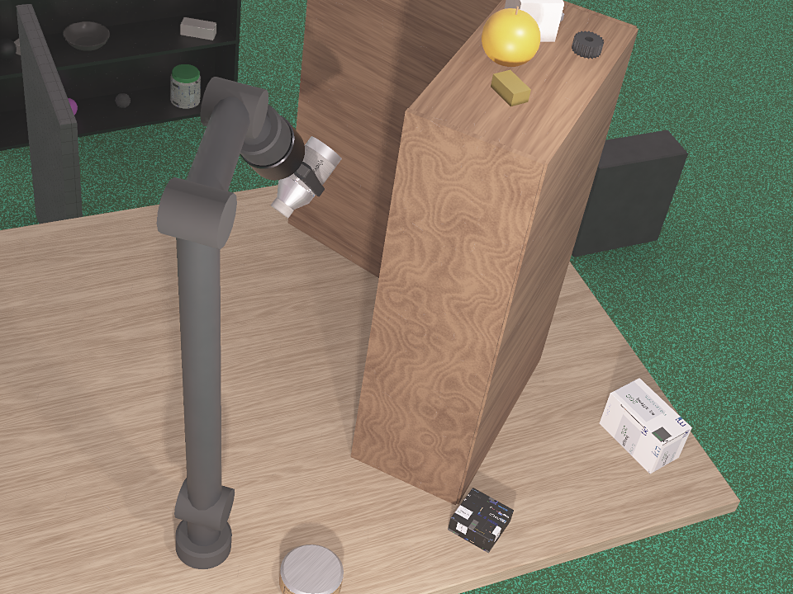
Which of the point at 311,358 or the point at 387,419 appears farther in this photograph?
the point at 311,358

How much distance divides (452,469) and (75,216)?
136.3 cm

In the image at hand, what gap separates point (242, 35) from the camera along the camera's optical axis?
4.122 m

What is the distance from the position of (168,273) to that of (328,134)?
35.6cm

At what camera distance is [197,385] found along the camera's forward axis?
1454 mm

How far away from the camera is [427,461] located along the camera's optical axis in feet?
6.005

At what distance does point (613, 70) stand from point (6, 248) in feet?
3.542

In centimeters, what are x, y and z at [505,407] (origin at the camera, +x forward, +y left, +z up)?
(192.2, -16.3, -16.7)

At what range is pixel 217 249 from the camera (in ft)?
4.270

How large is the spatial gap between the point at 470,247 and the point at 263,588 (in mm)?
555

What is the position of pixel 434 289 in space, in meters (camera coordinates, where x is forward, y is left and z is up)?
(1.617, -0.049, 0.010)

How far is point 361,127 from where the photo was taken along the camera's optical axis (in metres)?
2.019

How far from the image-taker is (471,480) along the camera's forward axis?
6.201 feet

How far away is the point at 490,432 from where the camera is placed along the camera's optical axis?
6.155 ft

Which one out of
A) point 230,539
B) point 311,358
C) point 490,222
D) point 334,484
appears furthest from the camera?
point 311,358

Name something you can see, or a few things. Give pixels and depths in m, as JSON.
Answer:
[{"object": "can", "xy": [311, 571], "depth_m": 1.710}, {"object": "bottle", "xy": [296, 188], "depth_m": 1.728}]

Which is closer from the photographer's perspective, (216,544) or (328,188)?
(216,544)

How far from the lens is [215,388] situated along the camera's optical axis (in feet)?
4.826
